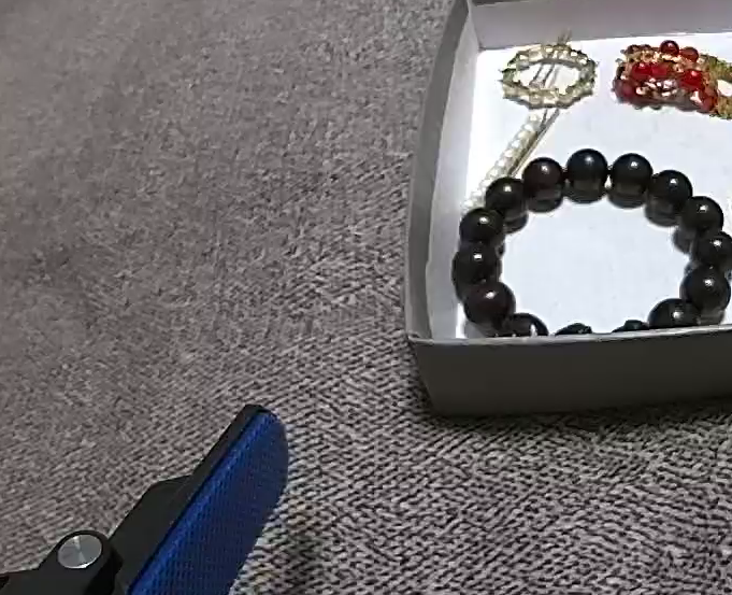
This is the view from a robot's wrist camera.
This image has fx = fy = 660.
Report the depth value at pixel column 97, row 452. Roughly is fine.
7 inches

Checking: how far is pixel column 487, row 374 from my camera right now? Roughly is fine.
6 inches

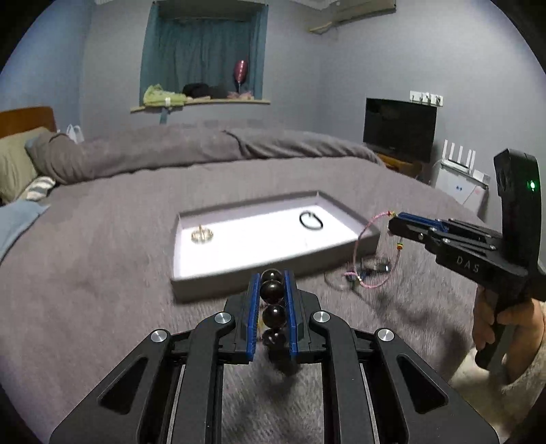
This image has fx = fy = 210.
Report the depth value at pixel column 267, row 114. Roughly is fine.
91 inches

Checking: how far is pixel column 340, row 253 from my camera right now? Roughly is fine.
10 inches

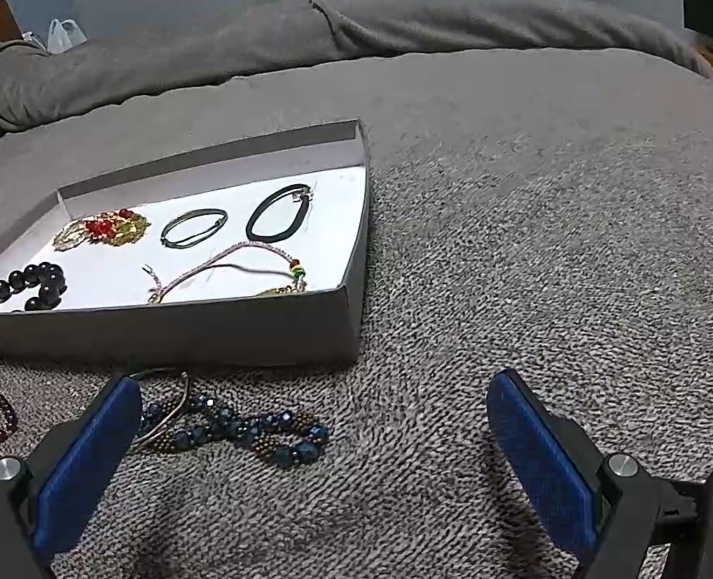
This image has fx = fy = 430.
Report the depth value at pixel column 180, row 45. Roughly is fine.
28 inches

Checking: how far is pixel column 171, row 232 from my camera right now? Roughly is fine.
11 inches

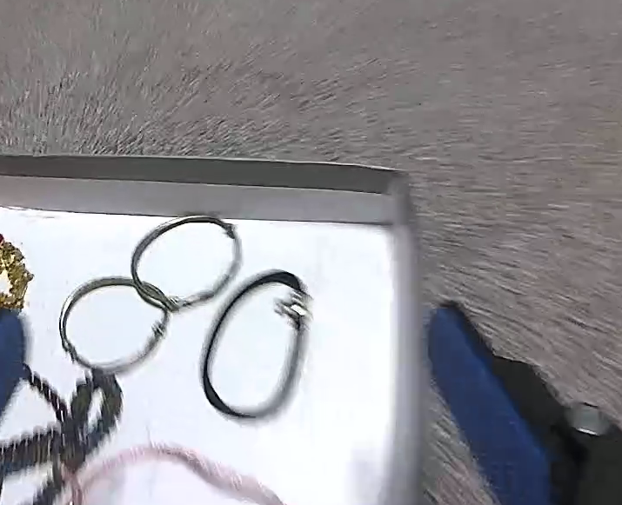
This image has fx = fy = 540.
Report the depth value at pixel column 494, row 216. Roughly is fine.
10 inches

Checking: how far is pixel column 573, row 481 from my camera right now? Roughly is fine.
3 inches

